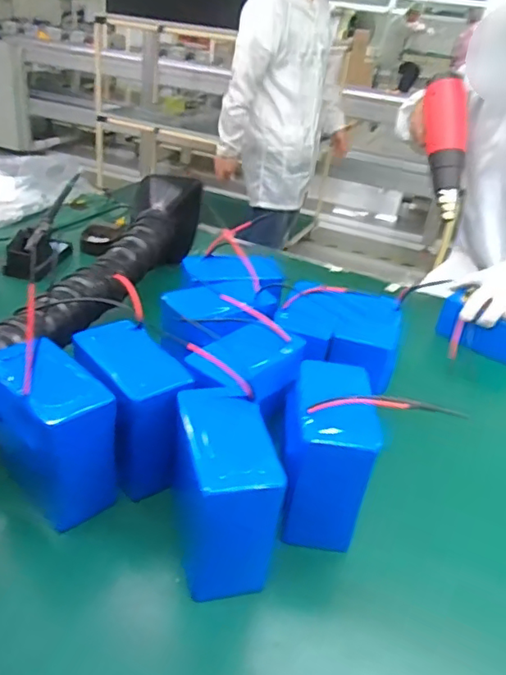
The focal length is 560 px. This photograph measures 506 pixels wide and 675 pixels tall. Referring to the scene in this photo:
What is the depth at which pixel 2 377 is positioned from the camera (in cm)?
53.0

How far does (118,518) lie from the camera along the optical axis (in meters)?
0.593

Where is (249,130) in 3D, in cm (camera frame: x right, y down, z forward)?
(-1.3, -69.7, 190.2)

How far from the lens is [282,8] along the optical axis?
1.728 meters

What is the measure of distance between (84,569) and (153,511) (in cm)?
9.1

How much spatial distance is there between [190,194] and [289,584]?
2.303 feet

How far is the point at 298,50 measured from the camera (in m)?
1.816

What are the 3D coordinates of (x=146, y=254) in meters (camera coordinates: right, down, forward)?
(-0.179, -0.138, 0.933)

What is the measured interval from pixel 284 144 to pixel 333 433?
1.572 m

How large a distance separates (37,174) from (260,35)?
0.947 metres

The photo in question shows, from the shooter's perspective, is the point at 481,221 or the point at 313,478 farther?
the point at 481,221

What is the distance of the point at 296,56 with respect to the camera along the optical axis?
1818mm

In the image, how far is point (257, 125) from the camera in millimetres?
1874

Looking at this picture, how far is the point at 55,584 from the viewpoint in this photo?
1.763ft

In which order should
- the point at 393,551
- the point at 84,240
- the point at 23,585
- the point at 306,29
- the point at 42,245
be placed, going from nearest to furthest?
the point at 23,585 → the point at 393,551 → the point at 42,245 → the point at 84,240 → the point at 306,29

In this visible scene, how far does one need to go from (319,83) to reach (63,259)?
1265mm

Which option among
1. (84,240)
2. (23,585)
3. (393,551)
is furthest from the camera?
(84,240)

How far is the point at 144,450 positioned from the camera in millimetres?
579

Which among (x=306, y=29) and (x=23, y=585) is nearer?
(x=23, y=585)

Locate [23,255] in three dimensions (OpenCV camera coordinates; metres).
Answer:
(-0.406, -0.144, 0.974)

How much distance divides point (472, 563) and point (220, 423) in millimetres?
319

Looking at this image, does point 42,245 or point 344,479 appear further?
point 42,245

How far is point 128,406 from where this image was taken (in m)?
0.541
